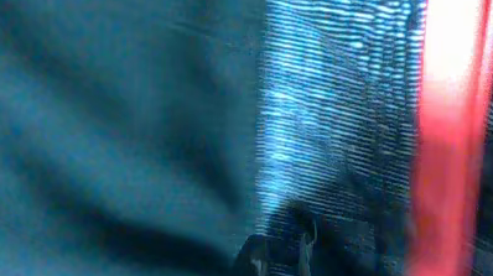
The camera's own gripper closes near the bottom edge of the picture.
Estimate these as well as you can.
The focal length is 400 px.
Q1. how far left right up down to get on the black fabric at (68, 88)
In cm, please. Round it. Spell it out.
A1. left by seven centimetres; up by three centimetres

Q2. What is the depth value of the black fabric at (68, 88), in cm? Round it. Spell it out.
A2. thirteen centimetres

